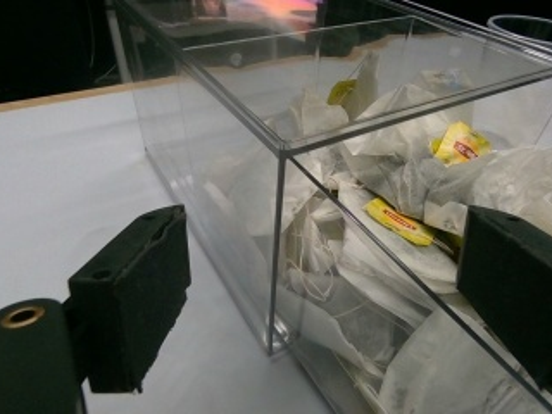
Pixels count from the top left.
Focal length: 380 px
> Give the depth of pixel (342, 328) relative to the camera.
12.3 centimeters
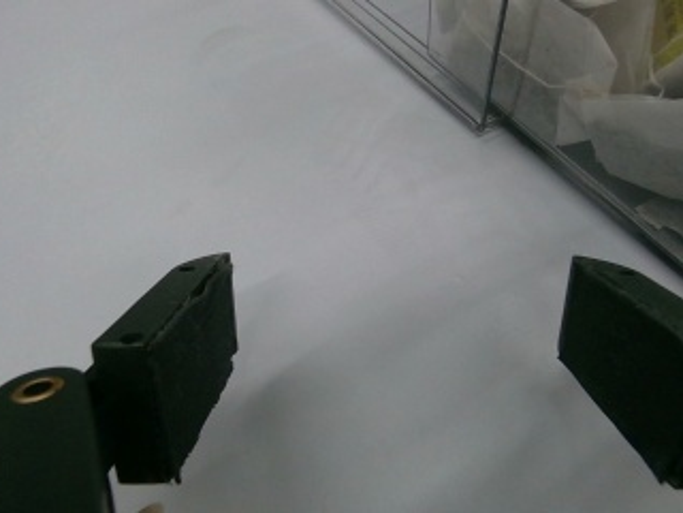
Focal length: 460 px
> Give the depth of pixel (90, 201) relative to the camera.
15.6 centimeters
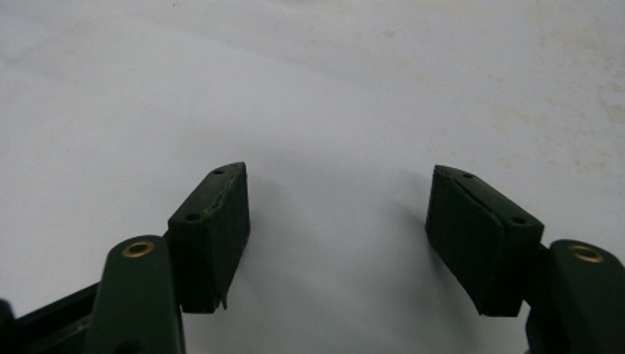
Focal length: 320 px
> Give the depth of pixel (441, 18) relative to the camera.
16.3 centimeters
